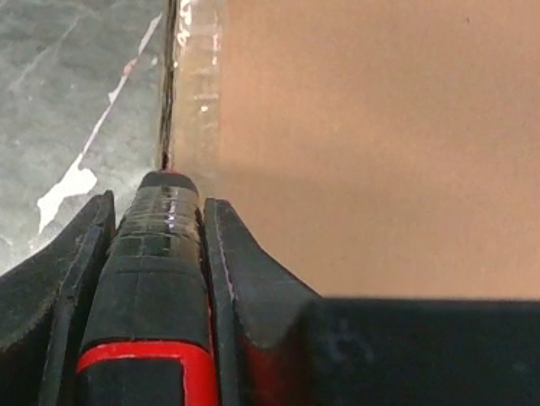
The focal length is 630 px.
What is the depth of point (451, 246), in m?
0.228
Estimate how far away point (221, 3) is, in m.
0.234
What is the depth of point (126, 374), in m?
0.076
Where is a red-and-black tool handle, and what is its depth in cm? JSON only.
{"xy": [145, 367], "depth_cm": 7.7}
